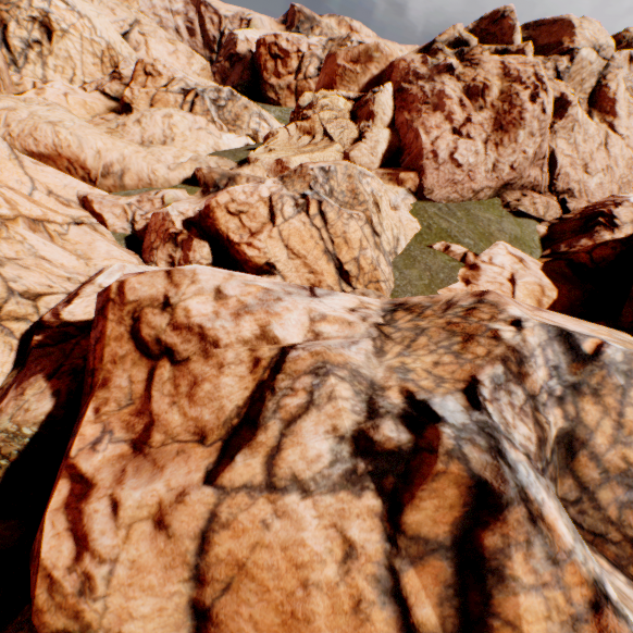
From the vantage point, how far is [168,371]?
5081 mm

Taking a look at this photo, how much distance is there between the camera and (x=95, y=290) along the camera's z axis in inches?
313

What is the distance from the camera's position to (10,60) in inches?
1367

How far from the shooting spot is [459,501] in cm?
340

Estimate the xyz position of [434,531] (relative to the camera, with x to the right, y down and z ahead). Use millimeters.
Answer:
(1178, 2136, 3448)

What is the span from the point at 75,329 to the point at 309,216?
21.1ft

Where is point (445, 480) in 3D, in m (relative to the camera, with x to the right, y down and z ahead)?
(1.30, 1.64, 3.47)

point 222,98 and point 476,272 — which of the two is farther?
point 222,98

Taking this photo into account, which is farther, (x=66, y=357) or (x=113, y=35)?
(x=113, y=35)

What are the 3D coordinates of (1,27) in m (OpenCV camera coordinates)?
(-30.29, -27.84, 34.04)

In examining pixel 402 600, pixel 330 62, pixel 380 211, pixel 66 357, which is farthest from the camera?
pixel 330 62

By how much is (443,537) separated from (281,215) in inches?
340

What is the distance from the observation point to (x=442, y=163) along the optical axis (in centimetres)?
1390

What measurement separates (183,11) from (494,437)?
355 feet

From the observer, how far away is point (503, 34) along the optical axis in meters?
17.0

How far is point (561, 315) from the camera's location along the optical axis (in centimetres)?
650

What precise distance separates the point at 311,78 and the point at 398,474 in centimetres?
7559

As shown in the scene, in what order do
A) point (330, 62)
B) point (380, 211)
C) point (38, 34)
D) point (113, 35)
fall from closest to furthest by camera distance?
point (380, 211) < point (330, 62) < point (38, 34) < point (113, 35)

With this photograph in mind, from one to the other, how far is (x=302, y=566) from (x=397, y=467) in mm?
1381

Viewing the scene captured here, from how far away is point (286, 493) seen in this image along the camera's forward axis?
148 inches

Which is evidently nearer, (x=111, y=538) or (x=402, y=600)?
(x=402, y=600)

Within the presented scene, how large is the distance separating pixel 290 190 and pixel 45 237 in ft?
22.5

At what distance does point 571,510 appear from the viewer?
4174mm
